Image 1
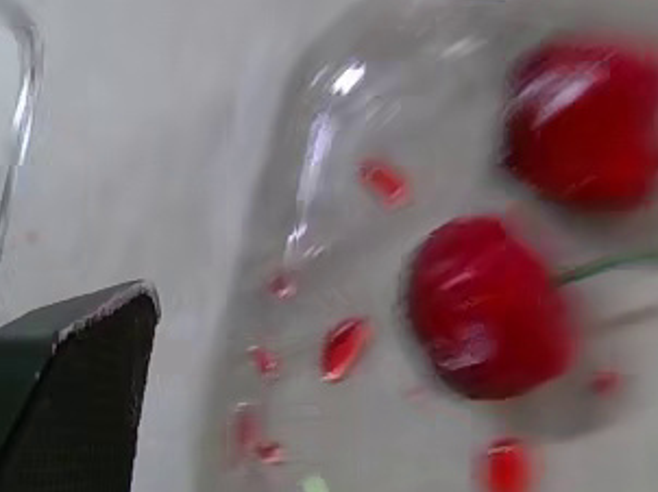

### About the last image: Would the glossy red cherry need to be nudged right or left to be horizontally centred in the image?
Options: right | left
left

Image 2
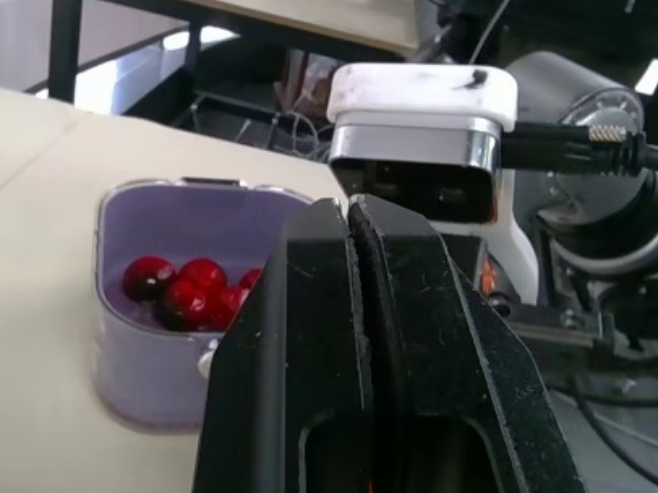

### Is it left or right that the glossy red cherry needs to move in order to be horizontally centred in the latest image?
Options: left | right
right

